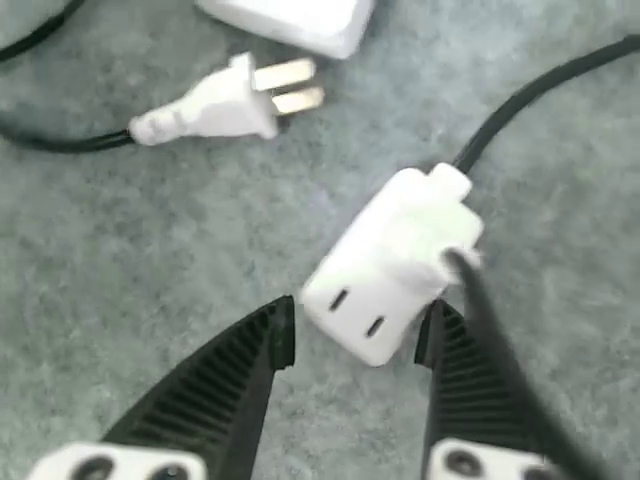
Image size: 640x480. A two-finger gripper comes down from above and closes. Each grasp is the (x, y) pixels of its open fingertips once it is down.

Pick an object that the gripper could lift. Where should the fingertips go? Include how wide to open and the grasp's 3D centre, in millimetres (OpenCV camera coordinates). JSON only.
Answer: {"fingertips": [[209, 55], [263, 167]], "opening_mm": 35, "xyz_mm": [-27, -37, 130]}

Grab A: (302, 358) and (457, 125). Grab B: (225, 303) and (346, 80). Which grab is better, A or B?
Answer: A

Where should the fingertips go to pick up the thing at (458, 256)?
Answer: [[321, 199], [472, 317]]

